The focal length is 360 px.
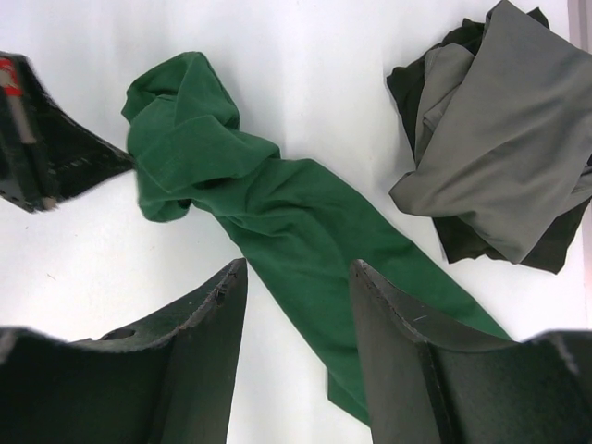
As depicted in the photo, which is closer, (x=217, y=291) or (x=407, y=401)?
(x=407, y=401)

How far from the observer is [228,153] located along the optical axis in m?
0.250

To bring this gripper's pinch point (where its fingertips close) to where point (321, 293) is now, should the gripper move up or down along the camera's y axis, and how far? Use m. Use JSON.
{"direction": "down", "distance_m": 0.055}

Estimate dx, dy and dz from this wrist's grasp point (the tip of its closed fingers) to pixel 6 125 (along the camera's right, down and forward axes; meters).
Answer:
(-0.174, -0.076, 0.064)

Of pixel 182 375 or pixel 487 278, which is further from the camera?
pixel 487 278

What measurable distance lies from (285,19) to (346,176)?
19.3 cm

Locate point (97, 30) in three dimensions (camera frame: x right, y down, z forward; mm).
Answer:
(-236, -227, 417)

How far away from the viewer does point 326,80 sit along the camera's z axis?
1.334 ft

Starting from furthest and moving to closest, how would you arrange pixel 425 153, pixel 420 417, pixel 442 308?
pixel 442 308, pixel 425 153, pixel 420 417

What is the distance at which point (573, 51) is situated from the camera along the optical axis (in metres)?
0.345

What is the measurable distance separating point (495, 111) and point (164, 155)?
0.284 m

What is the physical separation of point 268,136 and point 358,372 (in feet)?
0.878

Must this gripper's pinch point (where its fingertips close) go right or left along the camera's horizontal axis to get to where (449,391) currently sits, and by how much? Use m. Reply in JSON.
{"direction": "right", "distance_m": 0.024}

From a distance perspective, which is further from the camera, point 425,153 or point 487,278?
point 487,278

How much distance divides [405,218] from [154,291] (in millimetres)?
290

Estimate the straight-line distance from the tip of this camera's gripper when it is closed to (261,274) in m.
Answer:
0.250

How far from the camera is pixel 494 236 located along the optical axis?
1.086 ft

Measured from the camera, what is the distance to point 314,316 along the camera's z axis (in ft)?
1.247

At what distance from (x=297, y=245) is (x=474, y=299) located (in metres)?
0.197

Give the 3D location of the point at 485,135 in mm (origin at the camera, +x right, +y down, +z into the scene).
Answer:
(165, -79, 320)

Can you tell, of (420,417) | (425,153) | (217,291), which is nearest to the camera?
(420,417)

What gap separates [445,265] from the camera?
1.288ft

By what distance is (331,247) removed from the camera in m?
0.359

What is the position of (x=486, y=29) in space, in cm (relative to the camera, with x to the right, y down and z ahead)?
(17.8, -18.7, 34.2)

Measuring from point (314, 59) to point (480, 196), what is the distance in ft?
0.768

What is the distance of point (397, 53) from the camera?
40.5 centimetres

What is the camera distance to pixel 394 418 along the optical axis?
8.0cm
